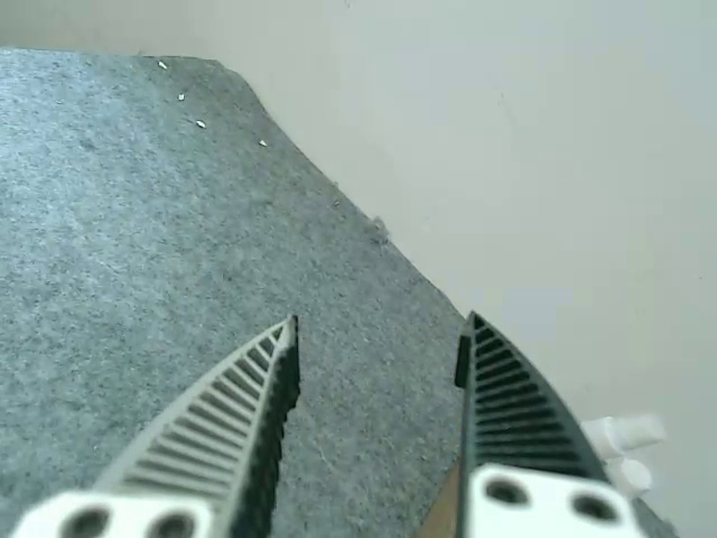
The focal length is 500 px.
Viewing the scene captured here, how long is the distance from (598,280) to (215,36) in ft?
1.701

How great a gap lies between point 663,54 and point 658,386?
0.287 meters

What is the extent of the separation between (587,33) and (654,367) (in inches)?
11.82

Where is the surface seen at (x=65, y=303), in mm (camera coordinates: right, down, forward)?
(-160, 17, 280)

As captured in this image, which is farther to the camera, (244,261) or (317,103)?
(317,103)

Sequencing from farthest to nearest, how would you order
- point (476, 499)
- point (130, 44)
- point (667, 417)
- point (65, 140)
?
point (130, 44), point (667, 417), point (65, 140), point (476, 499)

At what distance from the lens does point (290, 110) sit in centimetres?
56.0

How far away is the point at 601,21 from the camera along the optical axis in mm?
418

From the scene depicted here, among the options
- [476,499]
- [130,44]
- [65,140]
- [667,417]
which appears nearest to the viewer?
[476,499]

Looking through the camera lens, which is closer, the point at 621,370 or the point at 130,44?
the point at 621,370

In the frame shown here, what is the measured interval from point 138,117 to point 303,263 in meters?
0.179

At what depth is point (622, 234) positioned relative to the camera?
1.483 feet

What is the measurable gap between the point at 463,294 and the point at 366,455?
0.721 feet

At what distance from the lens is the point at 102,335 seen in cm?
27.9

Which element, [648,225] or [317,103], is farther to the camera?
[317,103]

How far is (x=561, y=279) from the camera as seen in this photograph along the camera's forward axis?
493 mm

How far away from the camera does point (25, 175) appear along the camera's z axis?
1.047ft

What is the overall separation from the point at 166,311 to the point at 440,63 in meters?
0.365

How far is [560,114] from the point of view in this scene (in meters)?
0.455

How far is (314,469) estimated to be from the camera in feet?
0.957

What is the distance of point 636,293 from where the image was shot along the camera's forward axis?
45.7 cm

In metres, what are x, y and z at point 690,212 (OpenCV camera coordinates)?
(0.275, -0.050, 0.417)

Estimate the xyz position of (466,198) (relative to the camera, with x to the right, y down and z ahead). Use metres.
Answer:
(0.116, -0.077, 0.529)
